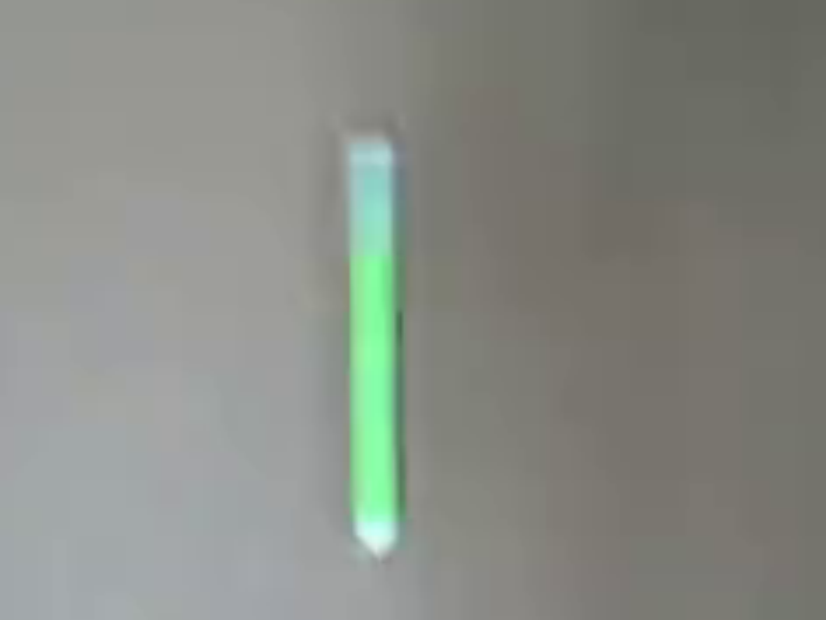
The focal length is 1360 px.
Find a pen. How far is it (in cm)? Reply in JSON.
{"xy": [372, 345], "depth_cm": 44.4}
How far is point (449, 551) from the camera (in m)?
0.463
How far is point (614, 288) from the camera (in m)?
0.446
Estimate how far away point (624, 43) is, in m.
0.430
